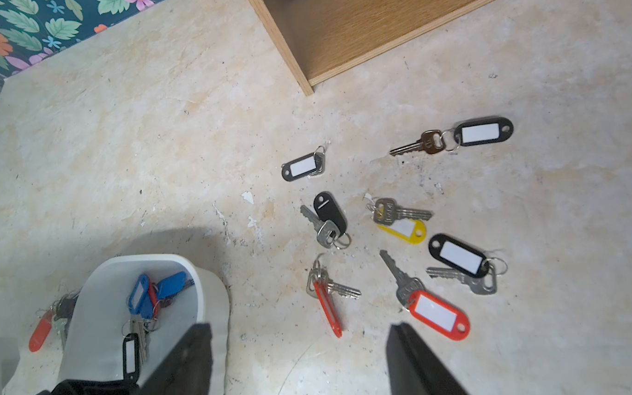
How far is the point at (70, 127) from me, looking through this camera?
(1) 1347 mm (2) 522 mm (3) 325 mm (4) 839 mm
2
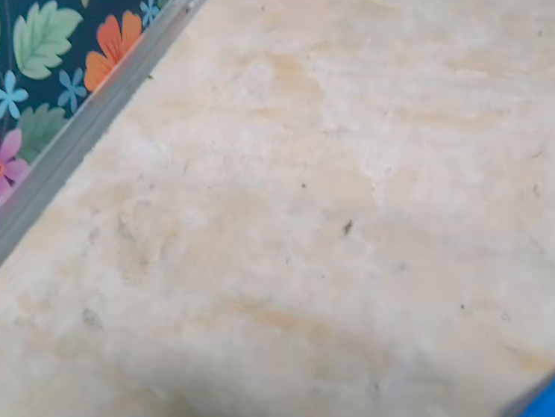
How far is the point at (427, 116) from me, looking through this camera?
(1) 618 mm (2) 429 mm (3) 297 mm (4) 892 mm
3
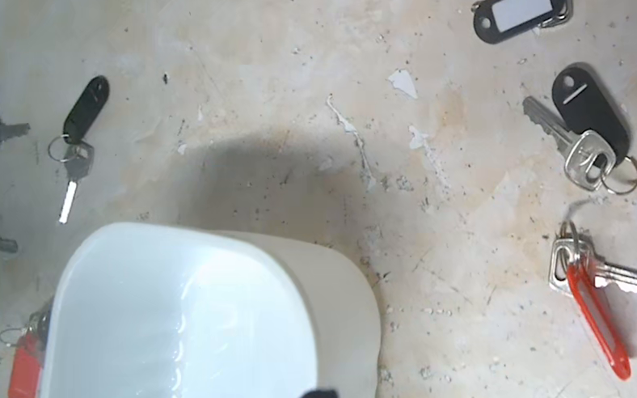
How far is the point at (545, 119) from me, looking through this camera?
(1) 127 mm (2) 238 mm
2
